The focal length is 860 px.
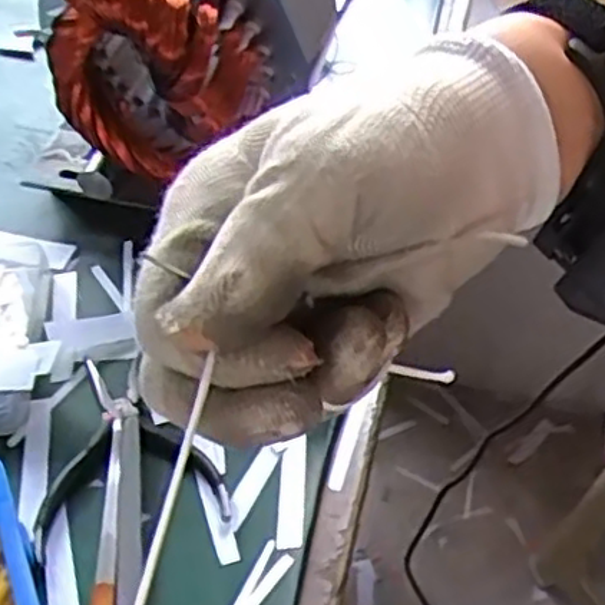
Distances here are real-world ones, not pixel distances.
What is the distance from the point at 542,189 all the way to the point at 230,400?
107 mm

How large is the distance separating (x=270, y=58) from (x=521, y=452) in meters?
1.064

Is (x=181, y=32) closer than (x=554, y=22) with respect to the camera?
No

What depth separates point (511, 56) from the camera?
22.5 cm

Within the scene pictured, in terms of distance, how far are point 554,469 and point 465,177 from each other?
4.017ft

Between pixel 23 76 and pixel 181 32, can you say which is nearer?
pixel 181 32

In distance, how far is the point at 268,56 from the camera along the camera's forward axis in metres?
0.453

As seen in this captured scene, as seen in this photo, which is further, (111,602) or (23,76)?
(23,76)

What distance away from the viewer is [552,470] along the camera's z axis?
4.400ft

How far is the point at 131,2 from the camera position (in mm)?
399

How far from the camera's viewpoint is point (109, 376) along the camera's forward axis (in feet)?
1.566

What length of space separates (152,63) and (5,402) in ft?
0.601

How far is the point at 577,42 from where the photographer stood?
0.237m

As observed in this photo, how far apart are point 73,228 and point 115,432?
0.170 metres

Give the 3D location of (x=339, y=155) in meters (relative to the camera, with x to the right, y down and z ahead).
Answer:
(0.008, -0.032, 0.187)

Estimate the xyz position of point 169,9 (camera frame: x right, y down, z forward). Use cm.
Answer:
(-6.4, -14.1, 40.9)

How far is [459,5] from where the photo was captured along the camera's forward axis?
0.799 m

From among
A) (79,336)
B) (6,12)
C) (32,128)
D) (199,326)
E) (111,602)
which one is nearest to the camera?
(199,326)

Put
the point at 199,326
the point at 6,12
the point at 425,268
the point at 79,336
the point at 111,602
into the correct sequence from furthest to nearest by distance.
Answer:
the point at 6,12 > the point at 79,336 > the point at 111,602 > the point at 425,268 > the point at 199,326

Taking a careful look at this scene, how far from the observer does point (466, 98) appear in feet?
0.699

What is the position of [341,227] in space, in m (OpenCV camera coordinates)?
(0.009, -0.017, 0.191)

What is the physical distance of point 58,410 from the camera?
1.510 feet

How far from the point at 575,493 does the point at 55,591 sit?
1098 mm
